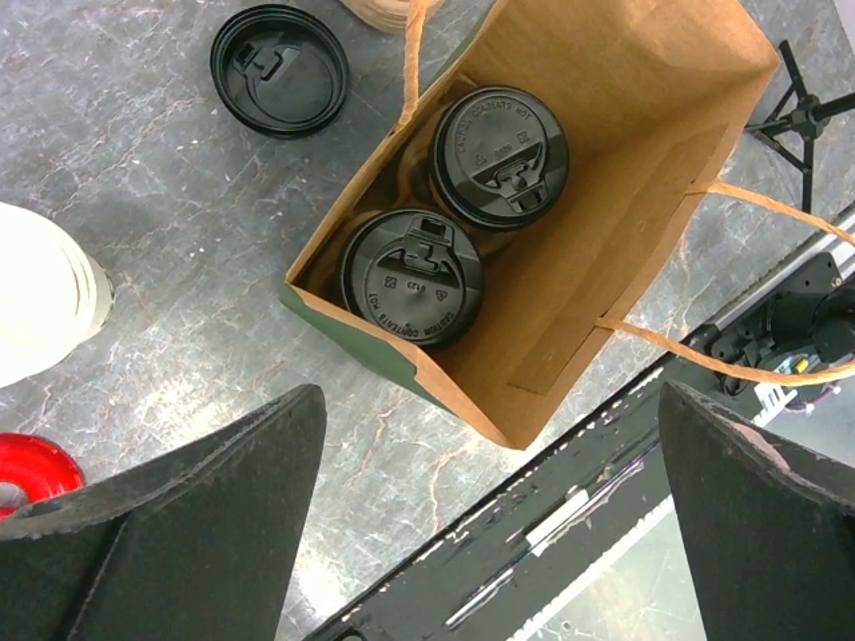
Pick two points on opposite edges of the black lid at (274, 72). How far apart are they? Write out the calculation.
Actual size ≈ 9.2 cm
Opposite edges: (218, 91), (343, 49)
Size in the image = √((343 − 218)² + (91 − 49)²) = 132 px
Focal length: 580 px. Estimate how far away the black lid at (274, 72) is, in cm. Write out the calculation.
Depth = focal length × actual size ÷ size in the image = 580 × 9.2 ÷ 132 = 40.4 cm
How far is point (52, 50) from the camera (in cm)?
38.1
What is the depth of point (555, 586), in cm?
52.5
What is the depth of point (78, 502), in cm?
7.6
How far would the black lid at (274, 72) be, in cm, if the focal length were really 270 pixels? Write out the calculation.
Depth = focal length × actual size ÷ size in the image = 270 × 9.2 ÷ 132 = 18.8 cm
